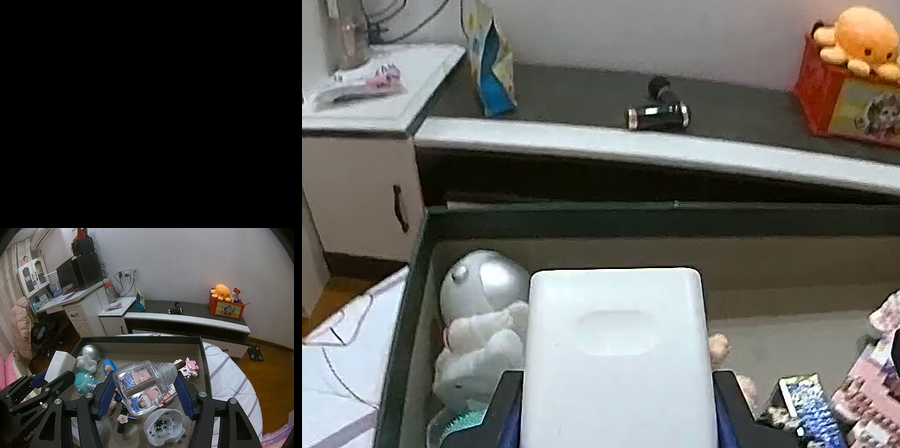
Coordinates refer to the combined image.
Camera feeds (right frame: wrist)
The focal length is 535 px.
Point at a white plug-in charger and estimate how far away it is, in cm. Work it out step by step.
Position in the image: (617, 379)
Opposite edges: (521, 421), (716, 416)
Size in pixels = sqrt((716 - 521)**2 + (421 - 416)**2) = 195 px
Real size ~ 3.8 cm
Distance = focal length * real size / size in pixels = 535 * 3.8 / 195 = 10.4 cm
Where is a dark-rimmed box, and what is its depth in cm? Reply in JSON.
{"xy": [678, 220], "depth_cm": 24.5}
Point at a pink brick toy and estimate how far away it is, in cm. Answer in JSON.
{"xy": [890, 405], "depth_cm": 19.7}
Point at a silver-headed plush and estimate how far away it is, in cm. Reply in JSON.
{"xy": [479, 318], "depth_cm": 19.1}
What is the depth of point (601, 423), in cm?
9.9
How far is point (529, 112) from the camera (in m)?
1.026
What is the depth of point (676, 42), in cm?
116.3
